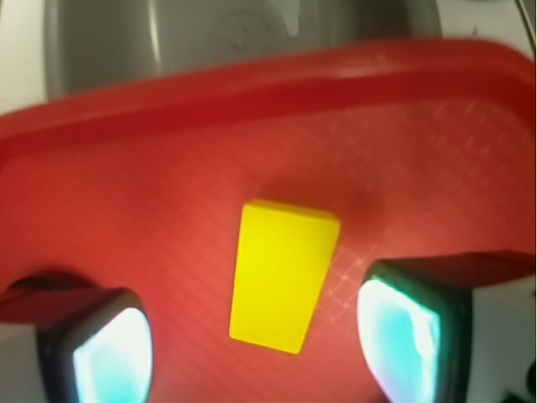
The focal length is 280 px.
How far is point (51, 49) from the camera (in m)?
0.126
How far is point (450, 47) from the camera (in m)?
0.086
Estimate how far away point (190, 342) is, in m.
0.119
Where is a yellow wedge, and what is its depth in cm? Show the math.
Pixel: (280, 275)
Opposite edges: (235, 268), (322, 285)
Apparent size = √((322 − 235)² + (285 − 268)²) = 89 px
True size ≈ 3.0 cm
Distance from the camera = focal length × true size / apparent size = 280 × 3.0 / 89 = 9.4 cm
